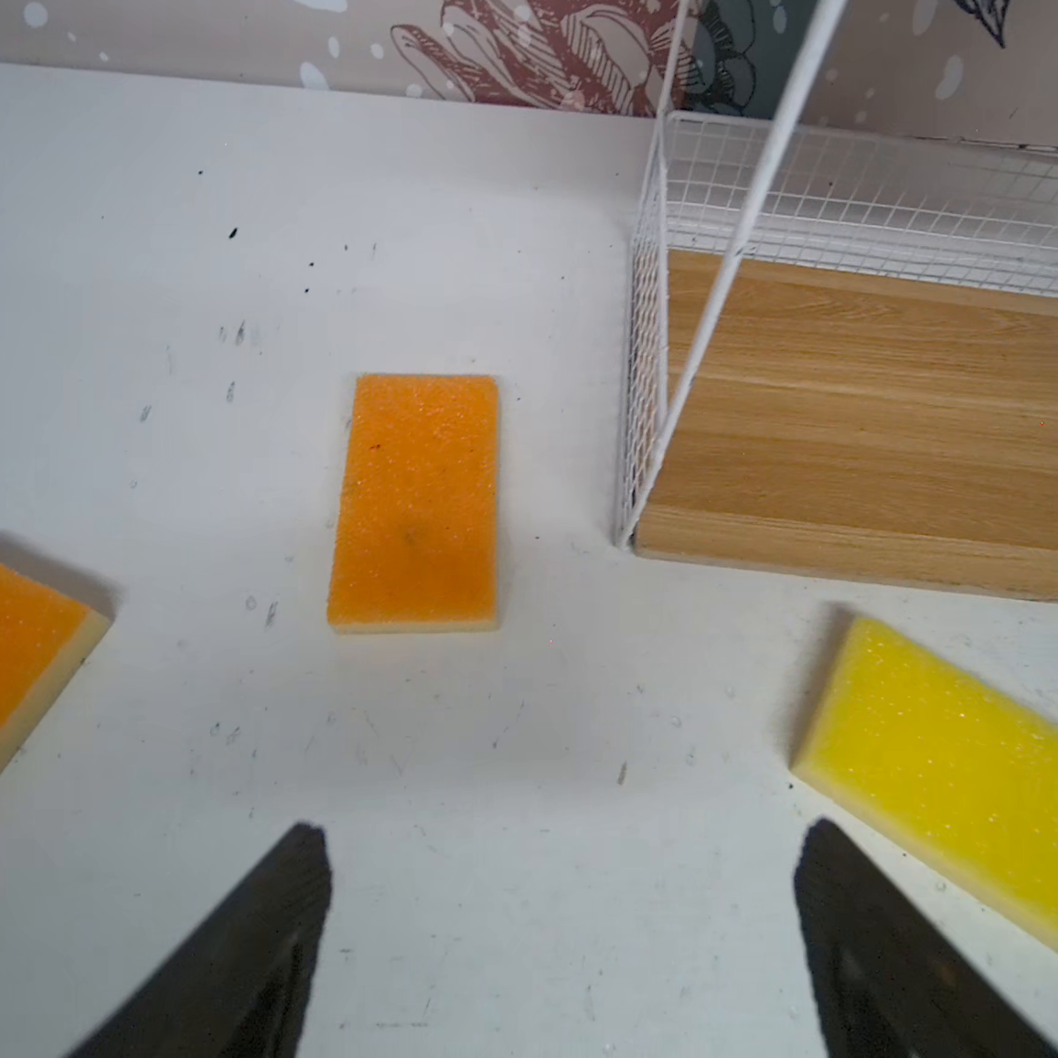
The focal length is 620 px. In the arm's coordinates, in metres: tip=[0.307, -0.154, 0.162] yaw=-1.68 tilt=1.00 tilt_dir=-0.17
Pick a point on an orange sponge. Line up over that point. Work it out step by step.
Orange sponge: at (411, 575)
Where the gripper would land: (514, 871)
Offset right in the image ~ -0.045 m
Offset up in the image ~ 0.101 m
Image right, in the arm's axes = (cos(yaw), sin(yaw)) = (cos(-1.68), sin(-1.68)) = (-0.109, -0.994)
Image up, in the arm's axes = (-sin(yaw), cos(yaw)) = (0.994, -0.109)
Move = offset right * image right + offset up * image up = -0.045 * (-0.109, -0.994) + 0.101 * (0.994, -0.109) = (0.105, 0.034) m
New position = tip + move = (0.307, -0.154) + (0.105, 0.034) = (0.412, -0.120) m
Distance to move = sqrt(0.105**2 + 0.034**2) = 0.110 m
Lined up before moving (within 0.02 m)? 0.110 >= 0.02, so no
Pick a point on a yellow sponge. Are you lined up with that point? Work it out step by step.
Yellow sponge: at (955, 770)
Where the gripper would land: (514, 871)
Offset right in the image ~ 0.168 m
Offset up in the image ~ 0.029 m
Image right, in the arm's axes = (cos(yaw), sin(yaw)) = (cos(-1.68), sin(-1.68)) = (-0.109, -0.994)
Image up, in the arm's axes = (-sin(yaw), cos(yaw)) = (0.994, -0.109)
Move = offset right * image right + offset up * image up = 0.168 * (-0.109, -0.994) + 0.029 * (0.994, -0.109) = (0.011, -0.170) m
New position = tip + move = (0.307, -0.154) + (0.011, -0.170) = (0.318, -0.324) m
Distance to move = sqrt(0.011**2 + (-0.170)**2) = 0.170 m
Lined up (within 0.02 m)? 0.170 >= 0.02, so no
